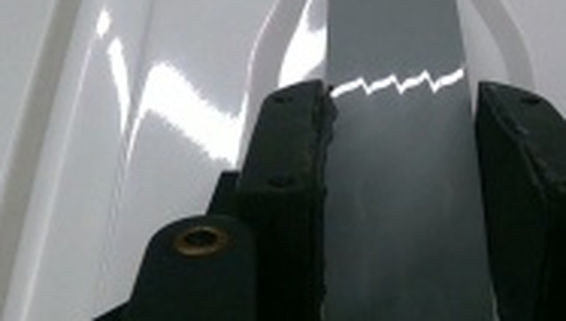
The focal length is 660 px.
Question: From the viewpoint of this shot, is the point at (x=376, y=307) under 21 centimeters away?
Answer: Yes.

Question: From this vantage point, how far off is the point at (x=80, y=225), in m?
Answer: 0.107 meters.

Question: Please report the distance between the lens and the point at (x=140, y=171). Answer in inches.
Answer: 4.4 inches.

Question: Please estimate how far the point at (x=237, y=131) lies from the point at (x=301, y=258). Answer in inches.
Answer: 1.6 inches.

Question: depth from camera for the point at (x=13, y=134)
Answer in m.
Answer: 0.108 meters.

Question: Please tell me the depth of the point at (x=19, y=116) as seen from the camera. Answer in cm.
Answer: 11.0 centimeters.

